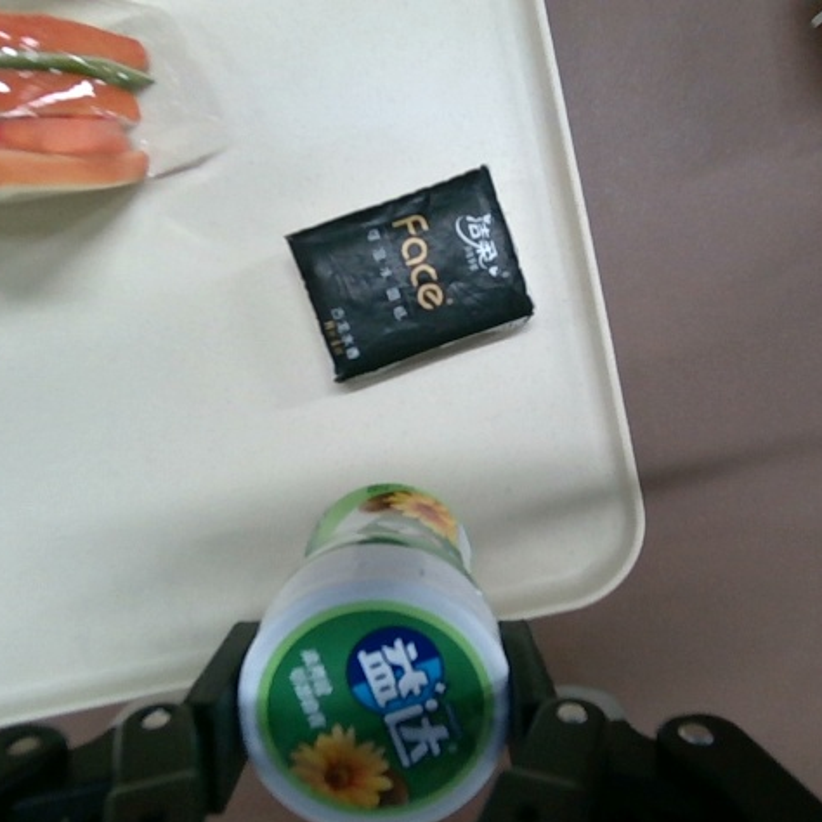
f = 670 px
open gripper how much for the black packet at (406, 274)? About 0.07 m
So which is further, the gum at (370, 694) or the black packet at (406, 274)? The black packet
